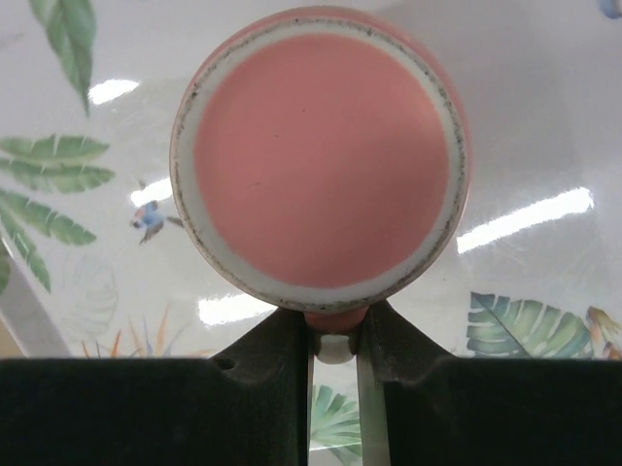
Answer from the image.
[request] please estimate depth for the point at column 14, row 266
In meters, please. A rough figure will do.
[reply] Maybe 0.25 m.
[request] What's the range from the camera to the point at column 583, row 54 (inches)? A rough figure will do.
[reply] 6 in, roughly.
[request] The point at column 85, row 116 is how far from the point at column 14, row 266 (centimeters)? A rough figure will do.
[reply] ~11 cm
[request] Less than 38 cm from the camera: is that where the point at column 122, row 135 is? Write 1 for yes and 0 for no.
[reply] 1
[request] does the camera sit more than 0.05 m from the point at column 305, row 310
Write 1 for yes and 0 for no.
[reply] 1
